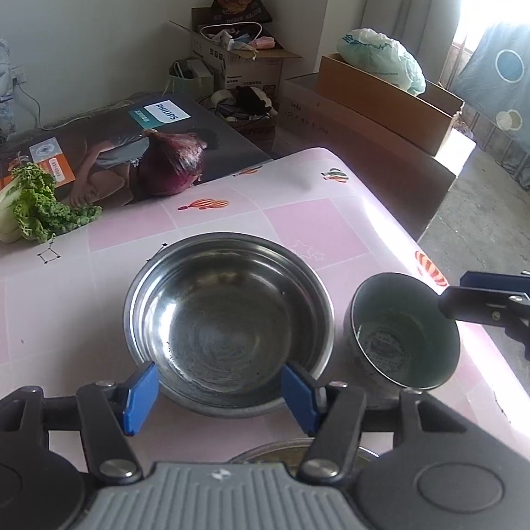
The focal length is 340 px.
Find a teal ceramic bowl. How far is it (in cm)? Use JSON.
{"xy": [403, 337], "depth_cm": 30.0}
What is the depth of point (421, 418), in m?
0.08
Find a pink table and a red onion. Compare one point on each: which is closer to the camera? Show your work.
Pink table: at (33, 296), depth ≈ 32.0 cm
Red onion: at (173, 163), depth ≈ 43.1 cm
Comparison: 32.0 < 43.1
Closer: pink table
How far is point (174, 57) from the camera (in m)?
1.42
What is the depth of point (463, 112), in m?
1.70
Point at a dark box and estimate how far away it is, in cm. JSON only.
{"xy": [106, 130], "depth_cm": 59.9}
